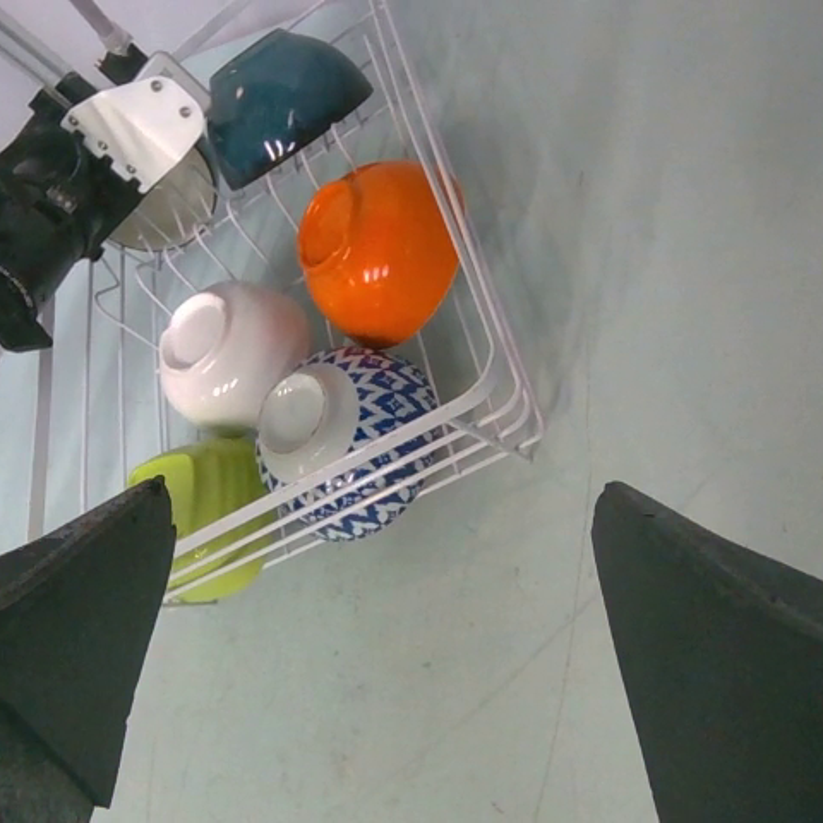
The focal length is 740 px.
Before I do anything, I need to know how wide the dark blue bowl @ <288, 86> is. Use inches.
About 4.1 in.
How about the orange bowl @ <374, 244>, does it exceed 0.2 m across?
no
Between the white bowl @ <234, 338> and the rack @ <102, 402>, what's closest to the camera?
The white bowl is closer to the camera.
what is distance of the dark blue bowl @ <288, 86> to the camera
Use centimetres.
Approximately 46.7 cm.
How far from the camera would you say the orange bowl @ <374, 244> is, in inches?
I'd estimate 15.8 in.
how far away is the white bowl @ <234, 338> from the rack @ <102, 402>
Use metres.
roughly 0.251 m
